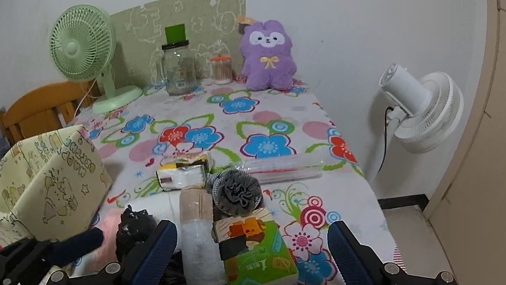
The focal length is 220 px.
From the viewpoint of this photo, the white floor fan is 454 millimetres away.
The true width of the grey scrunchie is 42 millimetres.
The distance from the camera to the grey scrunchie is 180 millimetres.
